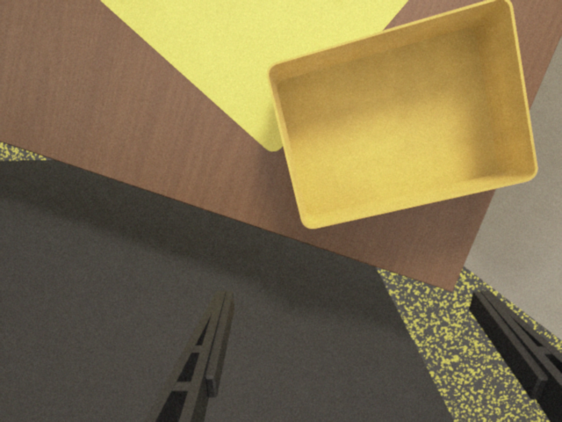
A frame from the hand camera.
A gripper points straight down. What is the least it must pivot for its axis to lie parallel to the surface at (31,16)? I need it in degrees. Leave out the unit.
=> 90
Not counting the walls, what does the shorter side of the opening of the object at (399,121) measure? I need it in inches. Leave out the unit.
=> 7
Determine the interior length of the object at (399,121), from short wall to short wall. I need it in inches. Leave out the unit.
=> 10
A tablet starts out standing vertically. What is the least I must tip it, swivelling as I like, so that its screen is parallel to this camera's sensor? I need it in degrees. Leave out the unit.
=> 79
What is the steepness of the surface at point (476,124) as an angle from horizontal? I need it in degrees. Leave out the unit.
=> 0
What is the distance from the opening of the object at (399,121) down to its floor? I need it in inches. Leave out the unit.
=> 3
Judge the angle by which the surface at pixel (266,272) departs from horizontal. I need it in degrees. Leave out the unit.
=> 90
